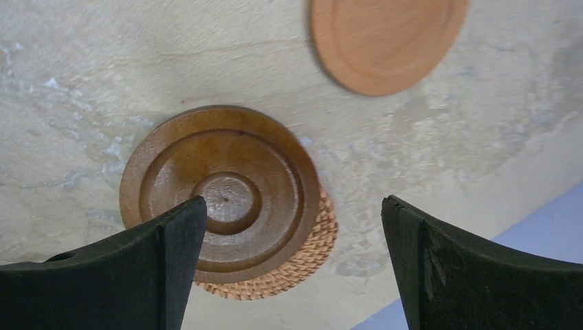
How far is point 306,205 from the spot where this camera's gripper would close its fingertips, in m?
0.033

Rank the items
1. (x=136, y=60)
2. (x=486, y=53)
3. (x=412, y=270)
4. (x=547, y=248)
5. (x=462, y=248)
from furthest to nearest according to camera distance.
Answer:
(x=547, y=248) → (x=486, y=53) → (x=136, y=60) → (x=412, y=270) → (x=462, y=248)

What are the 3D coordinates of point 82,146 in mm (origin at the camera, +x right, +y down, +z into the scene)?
(-108, -12, 149)

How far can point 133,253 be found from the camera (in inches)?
3.25

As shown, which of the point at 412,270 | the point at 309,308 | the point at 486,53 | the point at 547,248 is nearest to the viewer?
the point at 412,270

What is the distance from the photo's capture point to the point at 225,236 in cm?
17.3

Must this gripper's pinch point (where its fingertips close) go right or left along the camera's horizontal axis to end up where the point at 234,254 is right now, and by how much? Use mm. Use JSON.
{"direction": "left", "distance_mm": 36}

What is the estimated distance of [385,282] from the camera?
0.306 m

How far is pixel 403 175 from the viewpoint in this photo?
22.8 centimetres

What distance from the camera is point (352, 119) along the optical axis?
18.7 cm

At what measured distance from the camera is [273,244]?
183 mm

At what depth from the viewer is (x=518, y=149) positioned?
25.2 cm

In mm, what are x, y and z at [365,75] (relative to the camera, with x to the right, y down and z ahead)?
(39, -54, 170)

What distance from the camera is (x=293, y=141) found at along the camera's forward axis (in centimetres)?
16.8

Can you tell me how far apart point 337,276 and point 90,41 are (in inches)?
9.76

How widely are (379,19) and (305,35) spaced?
41mm

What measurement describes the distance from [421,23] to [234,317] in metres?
0.266

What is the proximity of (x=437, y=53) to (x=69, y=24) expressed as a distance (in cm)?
18.7

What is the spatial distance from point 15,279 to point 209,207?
11.7cm

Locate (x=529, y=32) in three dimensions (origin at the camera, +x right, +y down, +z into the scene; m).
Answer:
(0.149, -0.088, 0.190)

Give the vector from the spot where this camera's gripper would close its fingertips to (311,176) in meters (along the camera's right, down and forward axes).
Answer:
(0.010, -0.011, 0.027)

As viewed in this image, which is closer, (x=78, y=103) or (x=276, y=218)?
(x=78, y=103)

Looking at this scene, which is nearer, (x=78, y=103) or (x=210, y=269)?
(x=78, y=103)

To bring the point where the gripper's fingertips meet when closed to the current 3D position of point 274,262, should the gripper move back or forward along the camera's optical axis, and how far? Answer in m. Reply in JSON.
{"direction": "forward", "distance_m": 0.040}

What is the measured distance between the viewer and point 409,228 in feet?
0.375

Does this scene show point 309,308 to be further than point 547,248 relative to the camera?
No

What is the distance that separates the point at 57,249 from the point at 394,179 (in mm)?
226
